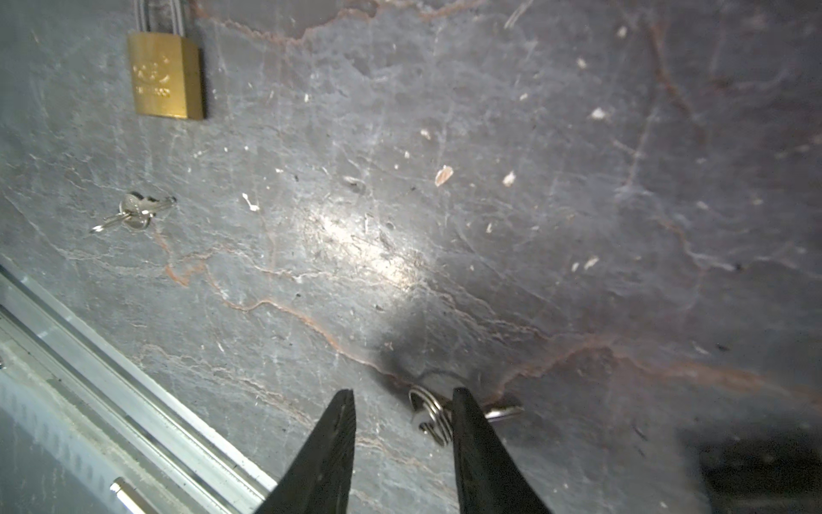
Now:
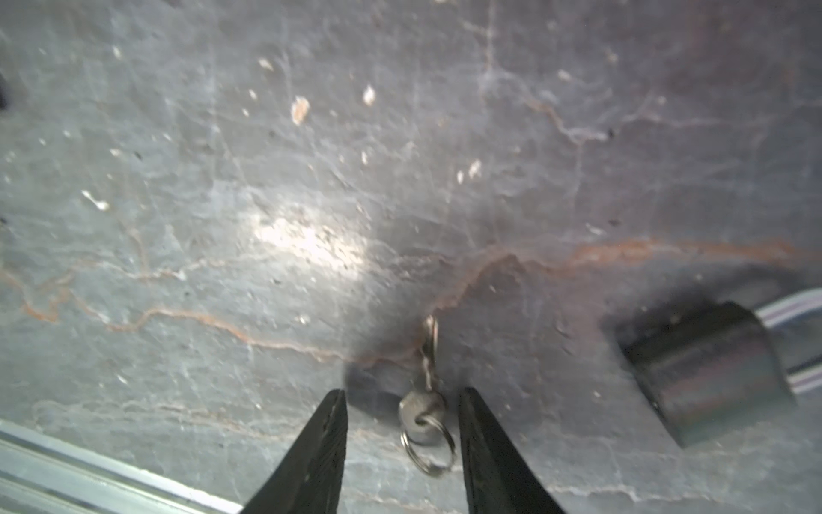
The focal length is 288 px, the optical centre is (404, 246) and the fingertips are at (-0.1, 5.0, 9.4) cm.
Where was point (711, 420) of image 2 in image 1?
out of view
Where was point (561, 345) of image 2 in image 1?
[637, 446]
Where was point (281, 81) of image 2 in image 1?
[435, 150]
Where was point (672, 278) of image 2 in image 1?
[774, 418]
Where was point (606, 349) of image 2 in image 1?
[684, 465]
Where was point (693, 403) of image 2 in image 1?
out of view
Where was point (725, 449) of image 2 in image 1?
out of view
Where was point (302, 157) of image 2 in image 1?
[433, 213]
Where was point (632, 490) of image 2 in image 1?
out of view
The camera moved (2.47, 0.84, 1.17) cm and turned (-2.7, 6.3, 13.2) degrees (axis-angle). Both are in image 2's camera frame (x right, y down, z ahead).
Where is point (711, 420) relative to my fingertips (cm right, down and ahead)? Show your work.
In image 1: out of view, so can't triangulate
Depth by eye ~ 7.7 cm
Right of the camera ~ 8.2 cm
Down from the camera ~ 4.4 cm
Offset = (right, down, depth) - fingertips = (8.2, 4.4, 7.7) - (-0.1, 5.0, 9.4) = (8.3, -0.6, -1.7) cm
Between the fingers? no
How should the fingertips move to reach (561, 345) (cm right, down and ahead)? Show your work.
In image 1: (637, 446)
Lens distortion: small
Without the rotation = (637, 446) rotated by (2.7, -6.3, -13.2) degrees = (617, 363)
Shift in x = 617 - 561 = 56 px
Pixels from centre = 617 - 404 = 213 px
Depth = (focal length * move right - pixels from centre * move ahead) / shift = (288 * 2.47 - 213 * 1.17) / 56 = (711.36 - 249.21) / 56 = 462.15 / 56 = 8.3 cm
Right of the camera = (x - centre x) * depth / focal length = (561 - 404) * 8.3 / 288 = 4.5 cm
Down from the camera = (y - centre y) * depth / focal length = (345 - 246) * 8.3 / 288 = 2.9 cm
Offset = (right, down, depth) - fingertips = (4.5, 2.9, 8.3) - (-0.1, 5.0, 9.4) = (4.6, -2.1, -1.1) cm
Between the fingers? no
